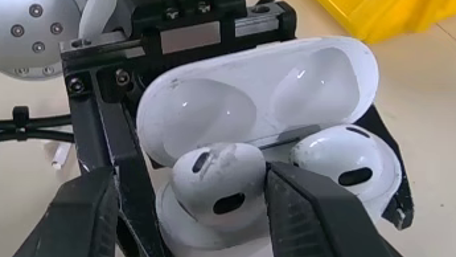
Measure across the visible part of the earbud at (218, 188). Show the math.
Physical size ~ 1.8 cm
Edges: (218, 145), (218, 228)
Apparent size = 228 - 145 = 83 px
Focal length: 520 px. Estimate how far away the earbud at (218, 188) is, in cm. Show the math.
Depth = focal length * physical size / apparent size = 520 * 1.8 / 83 = 11.3 cm
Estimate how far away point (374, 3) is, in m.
0.327
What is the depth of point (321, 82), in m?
0.115
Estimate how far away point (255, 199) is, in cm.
11.0
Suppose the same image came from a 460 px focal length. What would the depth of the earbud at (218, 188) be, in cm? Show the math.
Depth = focal length * physical size / apparent size = 460 * 1.8 / 83 = 10.0 cm
